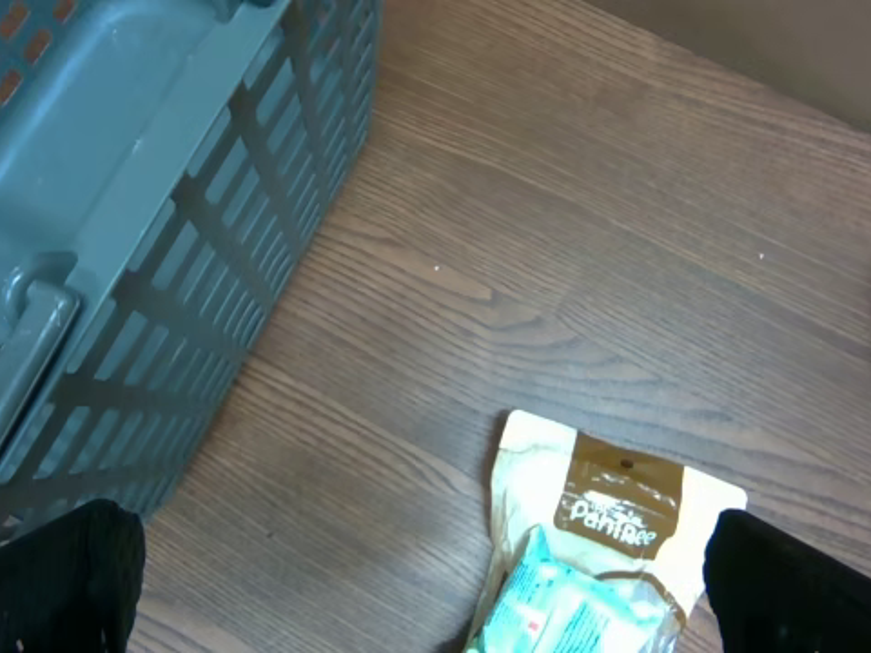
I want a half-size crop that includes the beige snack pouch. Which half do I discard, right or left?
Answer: left
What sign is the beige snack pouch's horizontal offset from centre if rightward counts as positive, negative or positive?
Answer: positive
